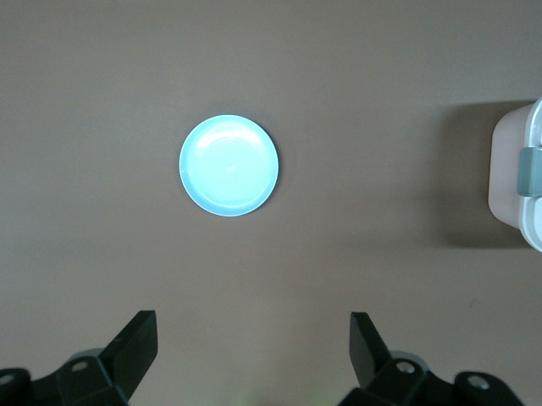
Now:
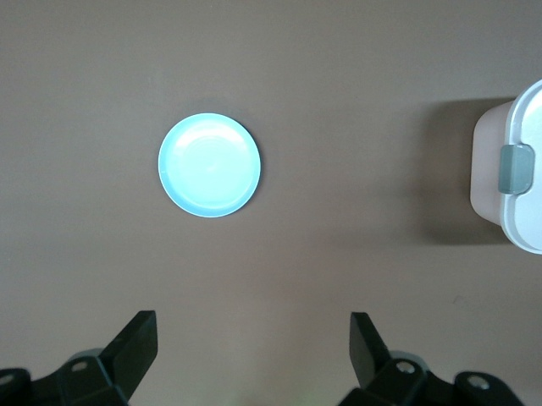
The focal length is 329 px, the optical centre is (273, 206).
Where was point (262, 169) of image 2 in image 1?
[279, 170]
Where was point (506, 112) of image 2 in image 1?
[526, 115]
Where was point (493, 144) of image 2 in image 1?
[512, 146]
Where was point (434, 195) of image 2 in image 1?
[451, 198]
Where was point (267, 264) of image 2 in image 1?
[282, 263]
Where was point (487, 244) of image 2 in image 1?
[505, 248]
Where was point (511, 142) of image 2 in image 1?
[530, 145]
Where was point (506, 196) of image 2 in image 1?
[525, 199]
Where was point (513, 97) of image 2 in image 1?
[533, 100]
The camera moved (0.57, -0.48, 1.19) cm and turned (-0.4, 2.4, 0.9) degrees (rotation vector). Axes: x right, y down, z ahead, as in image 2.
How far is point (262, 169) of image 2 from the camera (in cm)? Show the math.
Match in image 1: (279, 170)
Lens distortion: small
Without the rotation = (279, 170) rotated by (0.4, -2.4, -0.9) degrees = (265, 168)
Disparity in x = 265 - 262 = 3 px, too small to triangulate
Estimated depth: about 60.0 cm
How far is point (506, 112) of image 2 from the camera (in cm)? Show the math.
Match in image 1: (526, 115)
Lens distortion: small
Without the rotation = (526, 115) rotated by (0.4, -2.4, -0.9) degrees = (504, 112)
Disparity in x = 504 - 506 = -2 px, too small to triangulate
Estimated depth: about 45.1 cm
